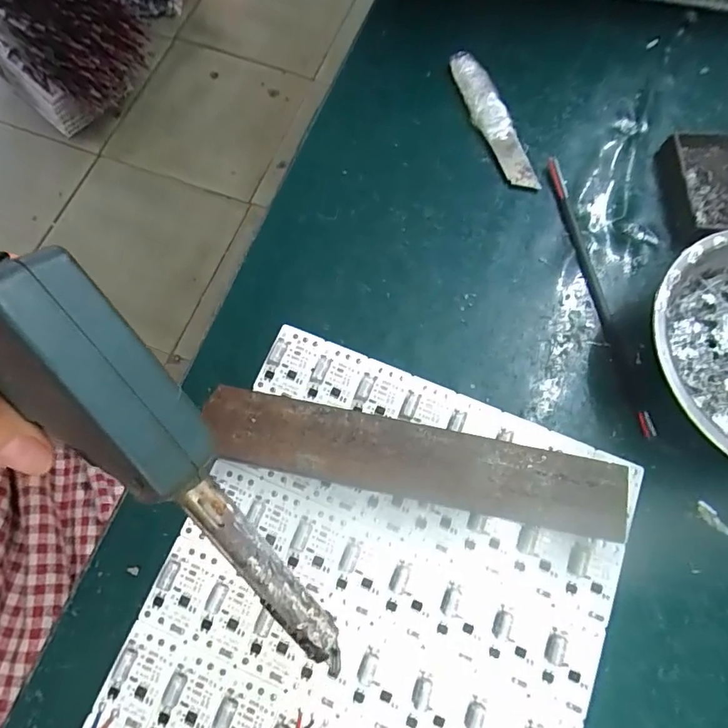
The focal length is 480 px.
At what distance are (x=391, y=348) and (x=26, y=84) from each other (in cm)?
147.0

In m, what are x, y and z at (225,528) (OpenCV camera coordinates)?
(-0.046, 0.055, 0.161)

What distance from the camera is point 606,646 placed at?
22.3cm

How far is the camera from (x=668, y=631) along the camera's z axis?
0.744 feet

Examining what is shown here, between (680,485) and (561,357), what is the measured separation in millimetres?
86

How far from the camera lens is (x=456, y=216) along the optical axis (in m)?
0.28

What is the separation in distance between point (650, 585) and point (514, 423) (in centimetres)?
9.9

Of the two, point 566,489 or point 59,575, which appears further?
point 59,575

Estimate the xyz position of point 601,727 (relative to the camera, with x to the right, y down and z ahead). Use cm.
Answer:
(10.6, 16.2, 21.4)

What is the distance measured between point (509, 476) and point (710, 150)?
0.25 meters

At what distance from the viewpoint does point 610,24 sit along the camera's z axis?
1.075ft

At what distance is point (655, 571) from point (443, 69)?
320mm

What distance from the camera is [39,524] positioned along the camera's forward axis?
28.5 centimetres

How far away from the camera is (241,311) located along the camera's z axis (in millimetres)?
268

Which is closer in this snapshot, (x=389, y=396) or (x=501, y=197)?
(x=389, y=396)

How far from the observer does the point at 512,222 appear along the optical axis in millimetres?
290

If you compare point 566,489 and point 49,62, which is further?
point 49,62

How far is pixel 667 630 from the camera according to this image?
0.23m

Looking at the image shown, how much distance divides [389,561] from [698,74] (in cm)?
37.1

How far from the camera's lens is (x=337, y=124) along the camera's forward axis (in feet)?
0.99

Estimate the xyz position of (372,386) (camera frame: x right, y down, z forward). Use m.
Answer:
(0.004, 0.012, 0.254)

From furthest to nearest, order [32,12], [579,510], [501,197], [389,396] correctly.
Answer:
[32,12], [501,197], [389,396], [579,510]

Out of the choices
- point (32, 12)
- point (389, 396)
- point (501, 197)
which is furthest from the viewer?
point (32, 12)
